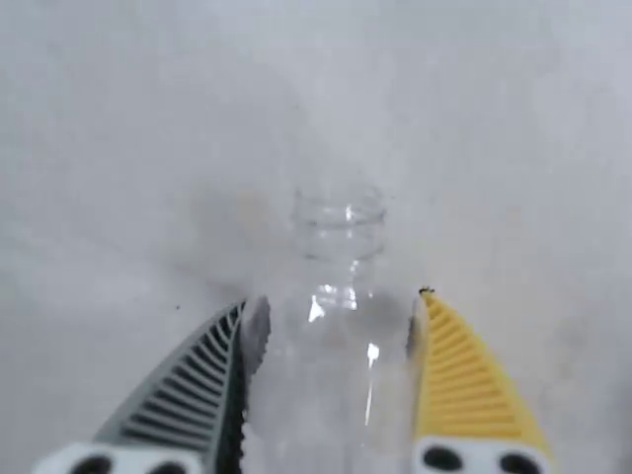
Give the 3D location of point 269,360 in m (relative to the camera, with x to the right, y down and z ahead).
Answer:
(-0.014, 0.036, 0.132)

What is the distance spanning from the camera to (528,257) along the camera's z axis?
125 millimetres

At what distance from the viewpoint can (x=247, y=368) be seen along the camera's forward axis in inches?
4.08

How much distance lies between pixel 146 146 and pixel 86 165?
0.057ft

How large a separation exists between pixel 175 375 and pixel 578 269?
0.359 feet

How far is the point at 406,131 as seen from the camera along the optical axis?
4.66 inches

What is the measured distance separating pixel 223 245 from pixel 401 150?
0.055 metres

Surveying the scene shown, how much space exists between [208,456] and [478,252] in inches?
3.41

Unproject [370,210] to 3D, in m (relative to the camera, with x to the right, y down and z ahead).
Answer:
(0.015, -0.008, 0.123)

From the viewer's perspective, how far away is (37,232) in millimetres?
125

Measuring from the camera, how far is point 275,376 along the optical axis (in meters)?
0.133

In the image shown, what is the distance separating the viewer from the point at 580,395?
0.437 ft

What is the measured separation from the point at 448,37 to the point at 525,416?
0.294 ft

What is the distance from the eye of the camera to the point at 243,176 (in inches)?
4.78

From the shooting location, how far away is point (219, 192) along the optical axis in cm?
12.2

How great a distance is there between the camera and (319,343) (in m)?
0.130

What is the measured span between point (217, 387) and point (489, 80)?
0.099m

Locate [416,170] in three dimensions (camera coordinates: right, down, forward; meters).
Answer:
(0.027, -0.019, 0.120)
